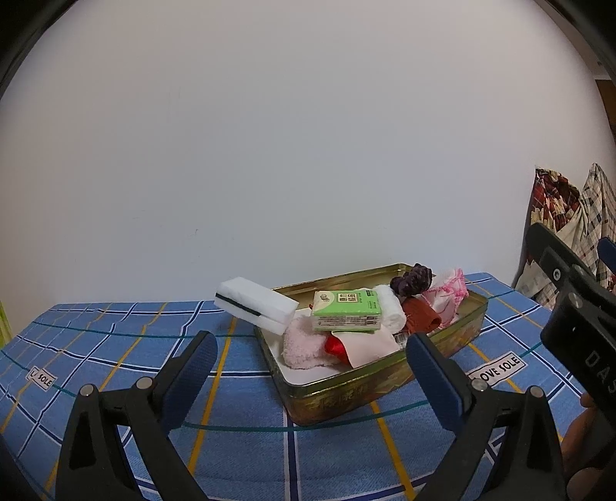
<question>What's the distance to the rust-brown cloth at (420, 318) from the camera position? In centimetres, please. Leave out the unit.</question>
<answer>25.4</answer>
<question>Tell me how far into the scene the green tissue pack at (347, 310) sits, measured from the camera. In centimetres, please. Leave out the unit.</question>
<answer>22.8</answer>
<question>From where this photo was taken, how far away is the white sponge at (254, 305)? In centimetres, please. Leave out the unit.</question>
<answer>27.3</answer>
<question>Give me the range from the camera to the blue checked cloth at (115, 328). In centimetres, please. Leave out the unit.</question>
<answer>31.9</answer>
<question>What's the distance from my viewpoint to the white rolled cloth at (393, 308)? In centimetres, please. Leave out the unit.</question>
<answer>26.8</answer>
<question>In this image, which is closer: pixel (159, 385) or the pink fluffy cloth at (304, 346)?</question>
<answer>pixel (159, 385)</answer>
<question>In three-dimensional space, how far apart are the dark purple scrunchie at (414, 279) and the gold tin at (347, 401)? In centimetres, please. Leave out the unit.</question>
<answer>17.7</answer>
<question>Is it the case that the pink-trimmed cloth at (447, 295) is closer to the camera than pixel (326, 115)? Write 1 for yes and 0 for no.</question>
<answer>1</answer>
